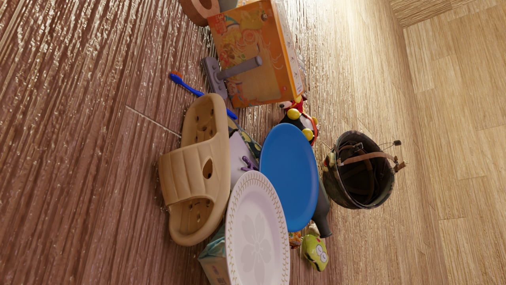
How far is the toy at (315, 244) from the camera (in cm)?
88.3
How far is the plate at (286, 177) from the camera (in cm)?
75.7
